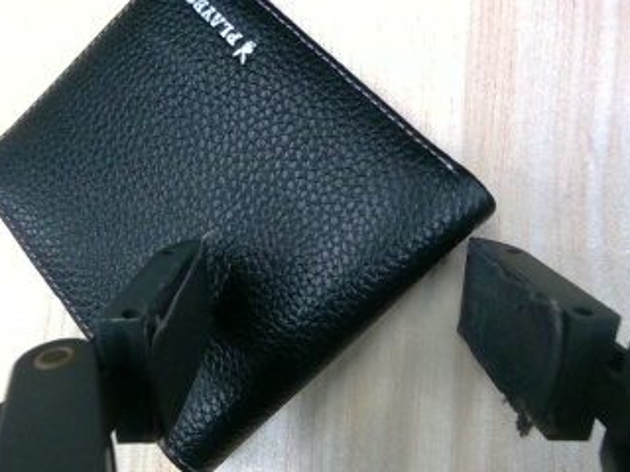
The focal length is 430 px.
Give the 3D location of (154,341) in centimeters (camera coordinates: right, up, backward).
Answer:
(-2.5, -1.6, -6.6)

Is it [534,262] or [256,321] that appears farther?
[256,321]

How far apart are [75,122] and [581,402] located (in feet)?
0.44

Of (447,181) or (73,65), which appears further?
(73,65)

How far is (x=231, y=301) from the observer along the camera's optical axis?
3.69 inches

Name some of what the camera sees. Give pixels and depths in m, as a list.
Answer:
- wallet [231, 187]: 0.109 m

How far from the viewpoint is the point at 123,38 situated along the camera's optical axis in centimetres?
12.0

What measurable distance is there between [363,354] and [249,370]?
1.18 inches

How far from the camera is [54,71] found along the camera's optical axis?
137mm

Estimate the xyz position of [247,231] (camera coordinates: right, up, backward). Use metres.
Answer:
(-0.017, 0.001, -0.106)

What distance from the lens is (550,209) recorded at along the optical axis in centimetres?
10.5

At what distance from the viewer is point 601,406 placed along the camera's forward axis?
0.06 meters

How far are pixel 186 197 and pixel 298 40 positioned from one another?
0.164 feet

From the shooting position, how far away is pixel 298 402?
0.367ft

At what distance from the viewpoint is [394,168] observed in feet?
0.34

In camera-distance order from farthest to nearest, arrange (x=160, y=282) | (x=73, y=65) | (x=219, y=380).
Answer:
(x=73, y=65) > (x=219, y=380) > (x=160, y=282)

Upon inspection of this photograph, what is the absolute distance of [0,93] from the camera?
140 mm

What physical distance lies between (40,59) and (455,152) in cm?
13.5
